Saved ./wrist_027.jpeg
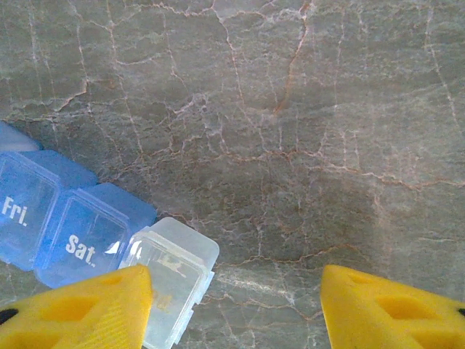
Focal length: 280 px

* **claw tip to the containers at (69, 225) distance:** 60 mm.
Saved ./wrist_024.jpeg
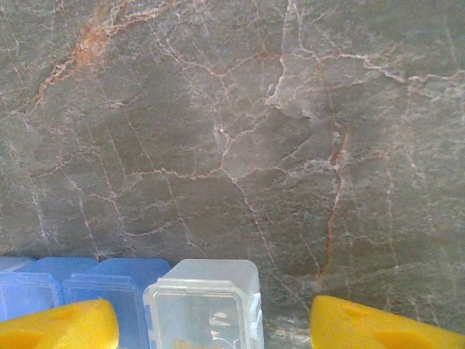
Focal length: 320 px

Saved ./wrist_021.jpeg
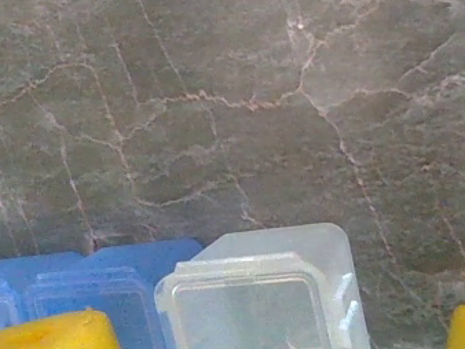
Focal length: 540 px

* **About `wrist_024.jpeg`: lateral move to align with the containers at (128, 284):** 23 mm left.
